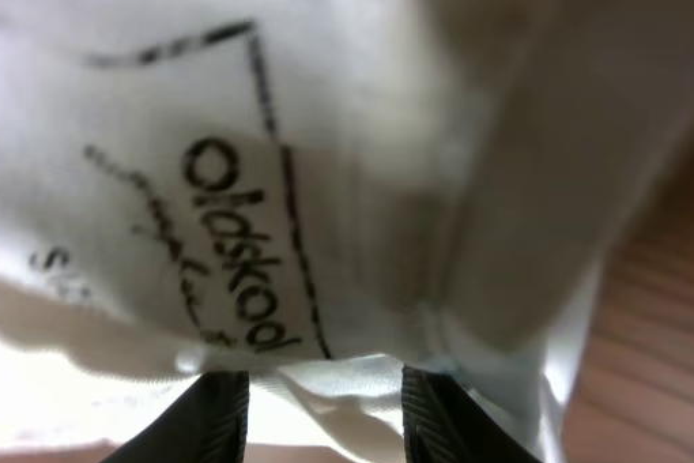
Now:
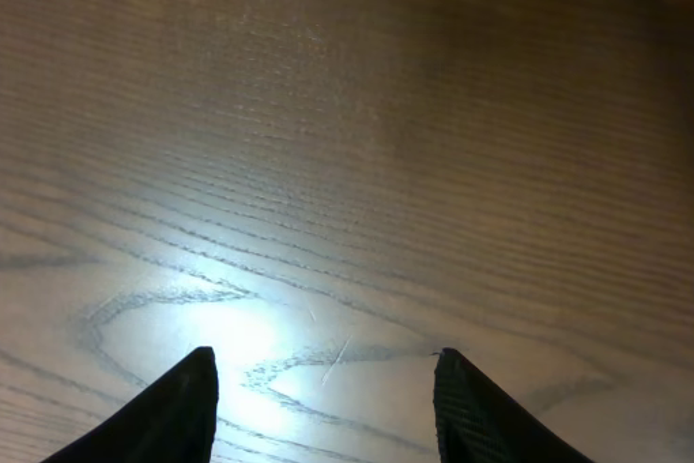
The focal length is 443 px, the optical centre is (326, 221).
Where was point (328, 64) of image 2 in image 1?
out of view
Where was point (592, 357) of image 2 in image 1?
out of view
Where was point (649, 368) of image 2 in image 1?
out of view
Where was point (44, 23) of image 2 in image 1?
out of view
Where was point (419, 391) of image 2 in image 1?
out of view
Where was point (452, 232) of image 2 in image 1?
out of view
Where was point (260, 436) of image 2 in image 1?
out of view
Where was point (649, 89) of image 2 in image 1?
out of view
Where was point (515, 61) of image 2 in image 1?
out of view
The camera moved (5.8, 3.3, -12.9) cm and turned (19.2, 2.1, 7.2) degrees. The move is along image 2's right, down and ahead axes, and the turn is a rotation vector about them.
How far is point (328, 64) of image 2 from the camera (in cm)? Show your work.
Same point in image 1: out of view, so can't triangulate
Depth by eye ≈ 20.5 cm
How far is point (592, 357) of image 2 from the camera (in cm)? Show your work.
Same point in image 1: out of view, so can't triangulate
Depth by eye ≈ 22.8 cm
